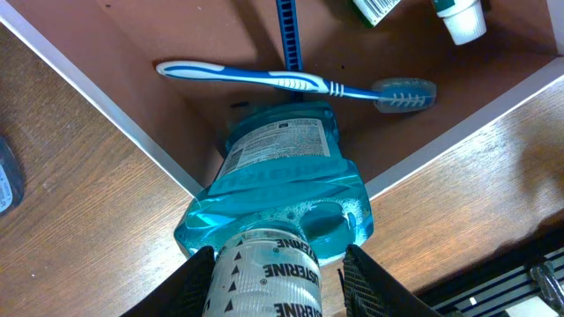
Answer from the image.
* **sideways move to the blue-and-white toothbrush near <404, 95>:** right by 77 millimeters
* **Aim at the blue mouthwash bottle near <286, 188> image vertical direction:** up
* **Up or down in image to aim the gripper at the blue-and-white toothbrush near <404, 95>:** up
* **the blue mouthwash bottle near <286, 188> distance along gripper axis:** 25 millimeters
